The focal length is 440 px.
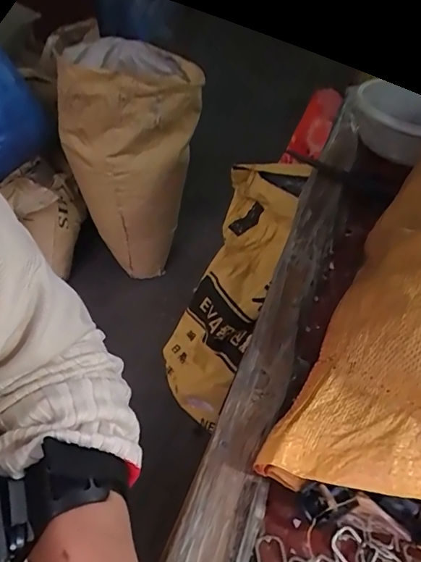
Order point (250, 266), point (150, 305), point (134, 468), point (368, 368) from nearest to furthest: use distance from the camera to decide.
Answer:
point (134, 468), point (368, 368), point (250, 266), point (150, 305)

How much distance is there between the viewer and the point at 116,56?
1.360 meters

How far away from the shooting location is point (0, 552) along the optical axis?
0.208 m

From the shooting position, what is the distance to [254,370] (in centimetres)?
35.8

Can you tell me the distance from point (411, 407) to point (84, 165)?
4.008ft

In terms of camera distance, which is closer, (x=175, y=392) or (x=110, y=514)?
(x=110, y=514)

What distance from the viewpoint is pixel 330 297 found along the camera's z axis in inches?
17.80

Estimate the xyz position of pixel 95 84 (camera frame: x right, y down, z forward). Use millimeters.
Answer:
(-305, -523, 1162)

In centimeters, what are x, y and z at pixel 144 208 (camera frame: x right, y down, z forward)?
(-21.5, -23.4, 141.7)

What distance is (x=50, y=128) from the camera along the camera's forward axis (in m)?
1.490

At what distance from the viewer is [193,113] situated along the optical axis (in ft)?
4.204

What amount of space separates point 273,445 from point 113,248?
1.297 m

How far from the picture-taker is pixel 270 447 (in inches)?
11.04

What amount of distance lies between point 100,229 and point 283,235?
0.752 m

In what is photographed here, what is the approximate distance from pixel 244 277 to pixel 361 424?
68.1 centimetres

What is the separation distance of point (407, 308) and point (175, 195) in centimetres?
130.6

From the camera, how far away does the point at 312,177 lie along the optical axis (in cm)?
58.2

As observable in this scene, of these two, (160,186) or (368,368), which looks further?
(160,186)

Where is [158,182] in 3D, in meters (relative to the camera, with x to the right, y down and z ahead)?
(-0.169, -0.317, 1.403)

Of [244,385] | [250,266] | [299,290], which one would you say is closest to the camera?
[244,385]

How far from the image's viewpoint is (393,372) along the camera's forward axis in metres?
0.284

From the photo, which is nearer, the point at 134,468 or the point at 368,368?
the point at 134,468

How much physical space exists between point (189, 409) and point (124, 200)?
663 millimetres
